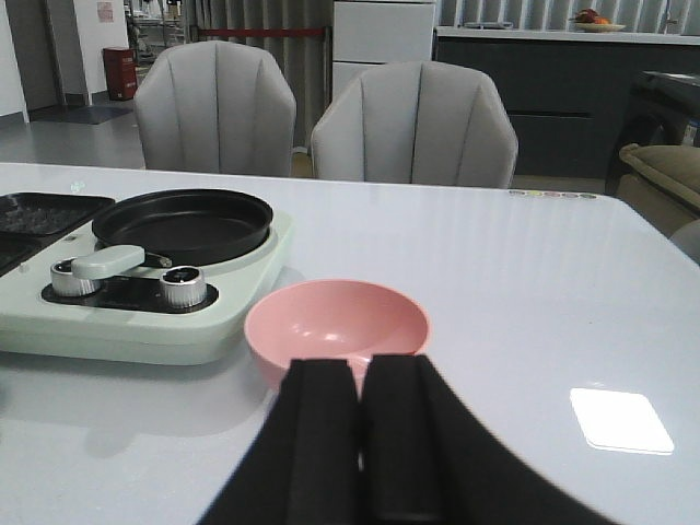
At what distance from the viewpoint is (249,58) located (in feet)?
5.75

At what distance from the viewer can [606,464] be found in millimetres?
350

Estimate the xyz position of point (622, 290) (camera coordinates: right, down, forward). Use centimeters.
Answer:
(29.2, 4.3, 57.5)

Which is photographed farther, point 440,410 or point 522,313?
point 522,313

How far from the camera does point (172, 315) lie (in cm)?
38.7

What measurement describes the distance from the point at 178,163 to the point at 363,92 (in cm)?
73.5

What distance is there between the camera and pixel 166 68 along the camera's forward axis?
1.69m

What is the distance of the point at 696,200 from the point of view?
4.177ft

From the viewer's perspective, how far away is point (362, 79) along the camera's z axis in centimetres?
132.4

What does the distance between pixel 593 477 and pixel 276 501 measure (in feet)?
1.09

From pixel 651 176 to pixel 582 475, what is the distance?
1.37m

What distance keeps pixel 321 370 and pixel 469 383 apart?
13.42 inches

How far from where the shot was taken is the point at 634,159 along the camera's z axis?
5.148ft

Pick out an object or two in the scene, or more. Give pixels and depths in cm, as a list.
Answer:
- pink bowl (340, 322): 43.9 cm

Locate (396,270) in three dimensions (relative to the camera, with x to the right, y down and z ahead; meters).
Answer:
(0.056, 0.023, 0.603)

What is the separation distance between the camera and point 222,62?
5.771 ft

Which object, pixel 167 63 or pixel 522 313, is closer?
pixel 522 313

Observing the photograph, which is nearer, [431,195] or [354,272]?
[354,272]
